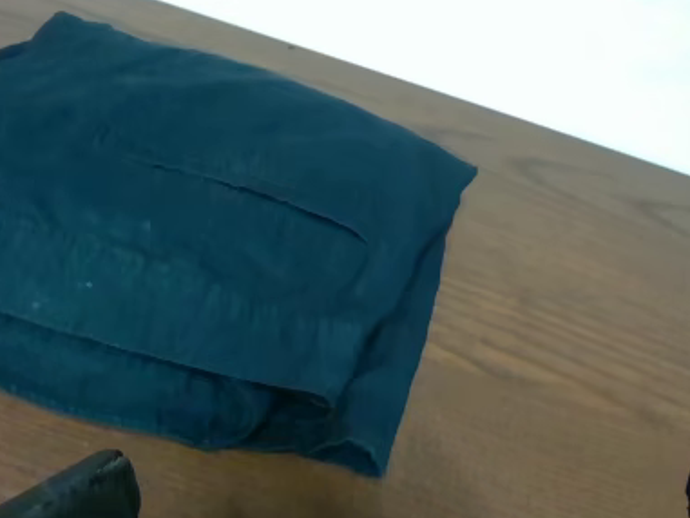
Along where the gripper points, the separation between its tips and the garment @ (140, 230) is 166mm.
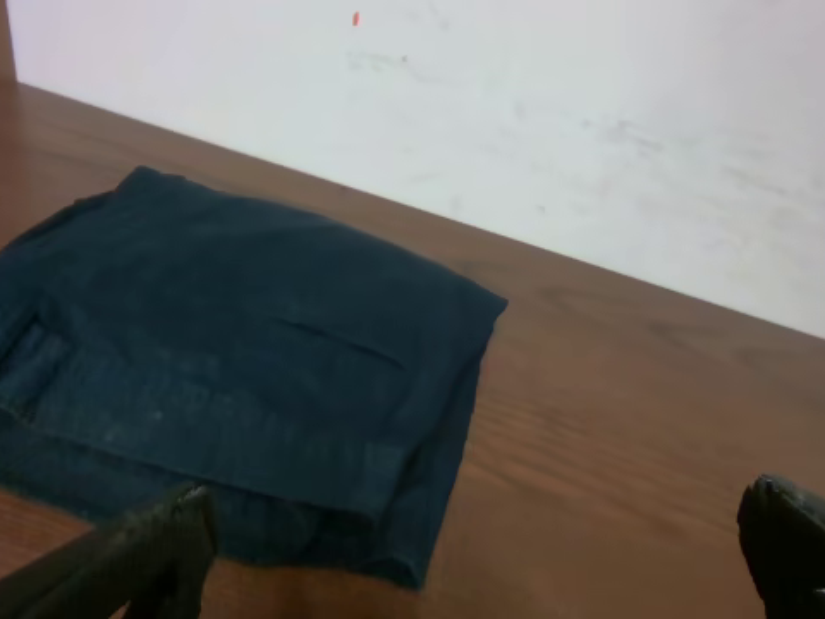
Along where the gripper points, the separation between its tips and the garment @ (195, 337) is 174mm.
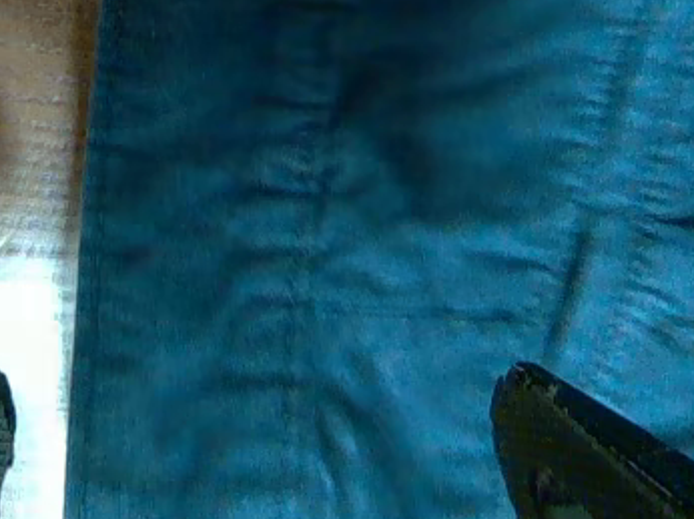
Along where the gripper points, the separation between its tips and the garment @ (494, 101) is 62mm.
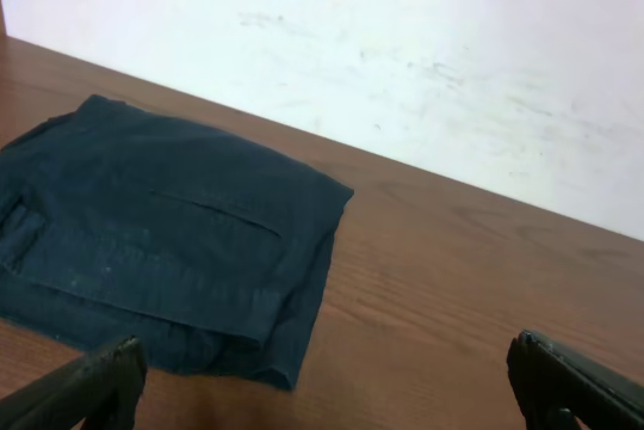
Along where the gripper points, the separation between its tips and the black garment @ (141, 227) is 168mm.
